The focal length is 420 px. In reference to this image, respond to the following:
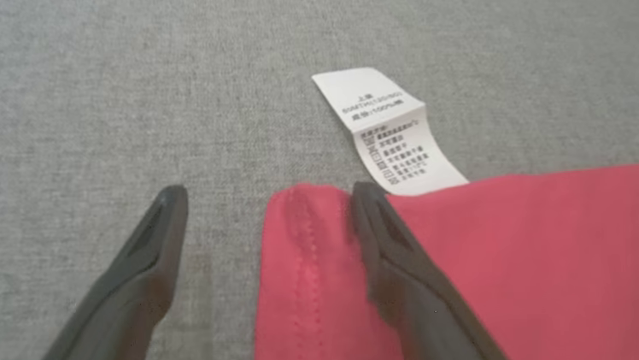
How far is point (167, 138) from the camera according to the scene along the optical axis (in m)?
0.126

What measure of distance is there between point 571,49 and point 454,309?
171 mm

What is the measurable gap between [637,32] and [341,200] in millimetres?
194

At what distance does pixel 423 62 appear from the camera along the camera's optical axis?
16.8 centimetres

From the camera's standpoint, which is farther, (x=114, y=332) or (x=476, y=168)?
(x=476, y=168)

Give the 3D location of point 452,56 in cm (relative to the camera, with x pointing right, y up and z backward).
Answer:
(5.3, 5.0, -17.4)

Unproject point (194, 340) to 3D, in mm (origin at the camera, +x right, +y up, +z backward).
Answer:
(-31, -40, -102)

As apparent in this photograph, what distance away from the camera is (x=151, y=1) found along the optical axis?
0.515 feet

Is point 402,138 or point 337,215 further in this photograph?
point 402,138

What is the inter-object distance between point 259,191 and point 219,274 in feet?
0.089

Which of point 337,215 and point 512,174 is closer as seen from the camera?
point 337,215

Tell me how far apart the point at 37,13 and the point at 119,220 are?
0.095 m

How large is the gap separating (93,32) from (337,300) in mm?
126

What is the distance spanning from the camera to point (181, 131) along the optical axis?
5.06 inches

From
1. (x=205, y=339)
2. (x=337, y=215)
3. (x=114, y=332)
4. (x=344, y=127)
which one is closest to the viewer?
(x=114, y=332)

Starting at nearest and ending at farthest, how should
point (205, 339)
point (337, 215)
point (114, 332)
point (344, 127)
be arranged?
point (114, 332) → point (205, 339) → point (337, 215) → point (344, 127)

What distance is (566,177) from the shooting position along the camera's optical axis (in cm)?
15.0

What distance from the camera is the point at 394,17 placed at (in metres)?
0.181

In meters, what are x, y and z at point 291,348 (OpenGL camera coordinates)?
(-0.007, -0.042, -0.105)

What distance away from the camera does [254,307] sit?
0.109 metres

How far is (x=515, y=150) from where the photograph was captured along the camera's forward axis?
154 millimetres

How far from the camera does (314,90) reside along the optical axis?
149 millimetres

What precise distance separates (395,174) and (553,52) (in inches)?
4.27
